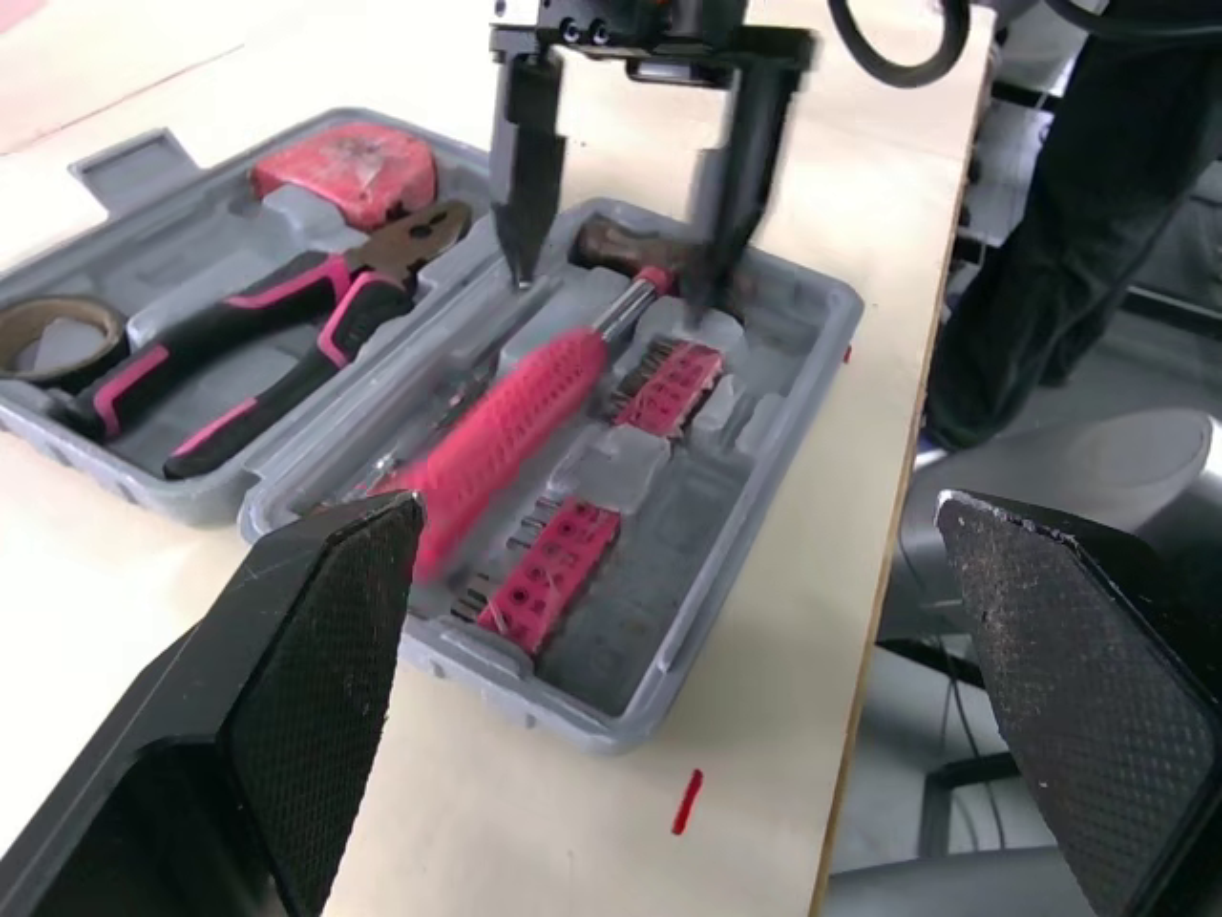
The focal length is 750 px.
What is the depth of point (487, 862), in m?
0.161
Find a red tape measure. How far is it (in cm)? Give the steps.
Location: (354, 153)
Opposite edges: (281, 148), (434, 196)
Size in pixels = sqrt((434 - 281)^2 + (196 - 148)^2) = 160 px
True size: about 6.4 cm
Depth = focal length * true size / size in pixels = 750 * 6.4 / 160 = 30.0 cm
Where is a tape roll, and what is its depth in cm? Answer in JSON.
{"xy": [48, 333], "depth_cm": 23.0}
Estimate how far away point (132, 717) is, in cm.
5.7
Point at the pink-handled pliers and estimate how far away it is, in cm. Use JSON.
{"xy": [277, 310], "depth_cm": 24.4}
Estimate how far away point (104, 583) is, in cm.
18.9
